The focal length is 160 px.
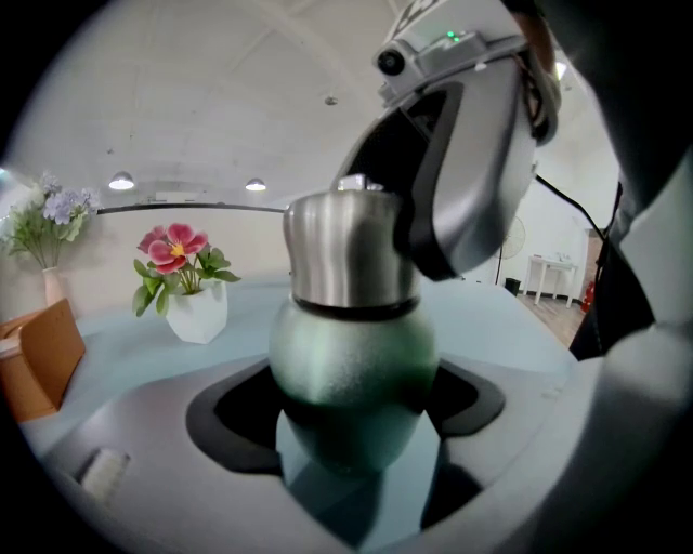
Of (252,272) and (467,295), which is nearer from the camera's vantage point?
(467,295)

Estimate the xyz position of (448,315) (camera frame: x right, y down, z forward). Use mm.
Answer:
(174, 68, 250)

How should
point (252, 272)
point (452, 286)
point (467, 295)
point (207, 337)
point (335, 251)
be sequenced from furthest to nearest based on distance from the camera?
point (252, 272) → point (452, 286) → point (467, 295) → point (207, 337) → point (335, 251)

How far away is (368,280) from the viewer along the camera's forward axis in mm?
64

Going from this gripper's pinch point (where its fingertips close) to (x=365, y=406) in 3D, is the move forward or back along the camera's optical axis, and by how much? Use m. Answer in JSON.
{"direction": "back", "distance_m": 0.043}

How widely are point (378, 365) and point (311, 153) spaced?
188.68 inches

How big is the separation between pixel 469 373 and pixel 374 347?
0.208 ft

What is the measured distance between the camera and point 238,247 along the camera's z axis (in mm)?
523

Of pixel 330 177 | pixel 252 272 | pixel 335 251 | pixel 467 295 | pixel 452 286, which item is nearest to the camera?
pixel 335 251

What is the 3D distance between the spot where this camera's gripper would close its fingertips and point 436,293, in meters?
0.323

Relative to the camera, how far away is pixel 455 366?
0.083 m

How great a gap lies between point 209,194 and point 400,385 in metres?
7.264

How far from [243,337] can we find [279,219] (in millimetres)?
600

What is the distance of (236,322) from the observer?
219mm

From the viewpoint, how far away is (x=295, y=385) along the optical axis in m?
0.071

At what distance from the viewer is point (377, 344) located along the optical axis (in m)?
0.065

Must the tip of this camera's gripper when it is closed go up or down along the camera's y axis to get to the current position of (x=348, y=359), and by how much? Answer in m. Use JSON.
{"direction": "up", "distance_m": 0.018}

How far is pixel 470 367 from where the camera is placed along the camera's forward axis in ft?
0.251

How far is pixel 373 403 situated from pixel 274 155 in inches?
213.39

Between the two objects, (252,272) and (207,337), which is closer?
(207,337)

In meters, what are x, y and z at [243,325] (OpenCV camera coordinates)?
(-0.156, 0.074, 0.214)

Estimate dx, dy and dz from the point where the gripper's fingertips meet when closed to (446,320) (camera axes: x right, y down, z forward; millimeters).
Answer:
(151, 19, 124)

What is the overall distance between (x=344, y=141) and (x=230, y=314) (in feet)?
14.184

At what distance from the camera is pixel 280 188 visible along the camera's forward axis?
4.510 metres

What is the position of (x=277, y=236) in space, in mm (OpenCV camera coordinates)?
(-304, -172, 667)

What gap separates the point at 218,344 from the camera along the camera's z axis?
16.2 centimetres

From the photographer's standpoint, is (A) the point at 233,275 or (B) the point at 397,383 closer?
(B) the point at 397,383
